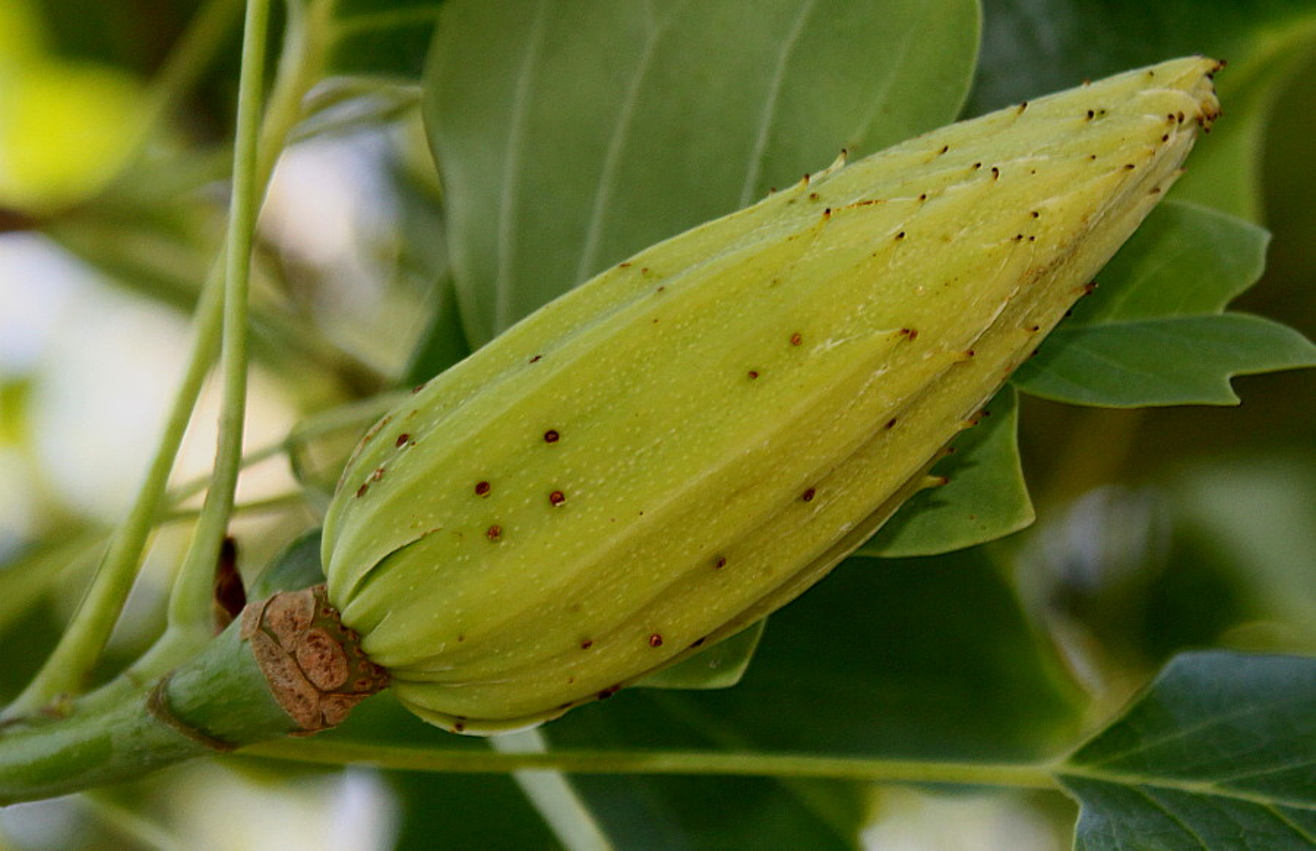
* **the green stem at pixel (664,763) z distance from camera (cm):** 11
